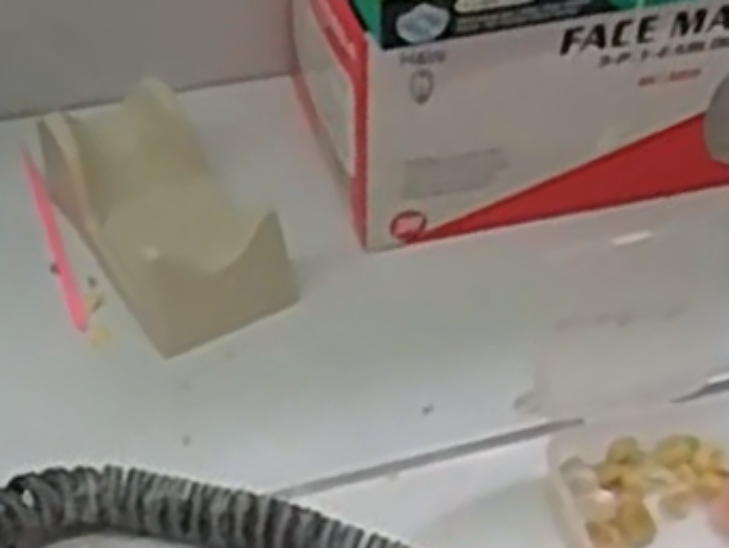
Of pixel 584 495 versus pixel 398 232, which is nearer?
pixel 584 495

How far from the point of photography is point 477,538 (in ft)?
1.358

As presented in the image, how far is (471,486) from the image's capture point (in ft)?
1.394

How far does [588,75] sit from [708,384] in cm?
10.2

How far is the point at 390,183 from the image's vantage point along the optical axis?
47.2 centimetres

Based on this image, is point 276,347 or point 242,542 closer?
point 242,542

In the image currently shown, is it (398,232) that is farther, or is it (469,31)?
(398,232)

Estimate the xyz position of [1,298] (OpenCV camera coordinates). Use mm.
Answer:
(-113, 7, 480)

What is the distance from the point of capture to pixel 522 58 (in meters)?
0.454

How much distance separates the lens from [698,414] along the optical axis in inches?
17.18

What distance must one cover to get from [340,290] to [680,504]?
0.425 feet

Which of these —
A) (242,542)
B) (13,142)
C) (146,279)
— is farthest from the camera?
(13,142)

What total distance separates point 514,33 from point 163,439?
15.8 cm

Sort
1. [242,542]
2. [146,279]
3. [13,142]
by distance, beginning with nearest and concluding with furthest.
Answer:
[242,542] < [146,279] < [13,142]

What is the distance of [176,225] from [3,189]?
2.45 inches

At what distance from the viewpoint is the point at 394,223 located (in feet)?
1.599

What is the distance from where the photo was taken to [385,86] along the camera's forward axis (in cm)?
44.6

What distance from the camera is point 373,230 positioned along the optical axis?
1.598ft

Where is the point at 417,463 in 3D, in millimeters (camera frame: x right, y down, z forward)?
(15, 54, 433)

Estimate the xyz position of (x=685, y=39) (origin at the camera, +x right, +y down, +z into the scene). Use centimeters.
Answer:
(10.1, -7.3, 46.0)

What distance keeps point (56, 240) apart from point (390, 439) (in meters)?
0.136

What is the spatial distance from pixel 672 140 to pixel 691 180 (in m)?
0.019

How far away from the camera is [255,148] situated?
0.527 meters
